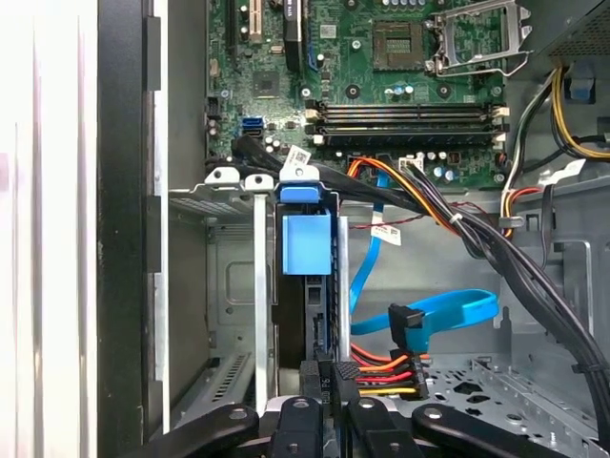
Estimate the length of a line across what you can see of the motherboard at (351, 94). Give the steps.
Real size ≈ 24.2 cm
Edges: (209, 94), (503, 94)
Size in the image = 503 − 209 = 294 px
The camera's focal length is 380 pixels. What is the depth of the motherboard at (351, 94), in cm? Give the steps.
Distance from the camera = focal length × real size / size in the image = 380 × 24.2 / 294 = 31.3 cm
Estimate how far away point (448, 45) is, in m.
0.304
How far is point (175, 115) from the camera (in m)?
0.222
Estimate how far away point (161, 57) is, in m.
0.159
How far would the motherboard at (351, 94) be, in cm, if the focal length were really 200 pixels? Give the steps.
Distance from the camera = focal length × real size / size in the image = 200 × 24.2 / 294 = 16.5 cm
